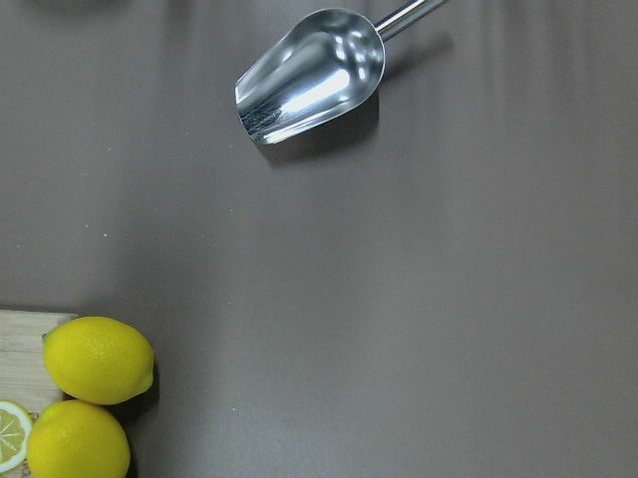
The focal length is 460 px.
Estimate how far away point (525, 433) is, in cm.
42.4
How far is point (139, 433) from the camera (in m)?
0.41
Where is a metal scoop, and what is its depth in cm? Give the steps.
Position in the image: (322, 70)
Endpoints: (304, 19), (371, 93)
Apparent span = sqrt((371 - 304)^2 + (93 - 19)^2) = 100 px
Actual span ≈ 9.4 cm
Depth = focal length * actual span / apparent span = 460 * 9.4 / 100 = 43.2 cm
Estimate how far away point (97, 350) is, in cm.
36.2
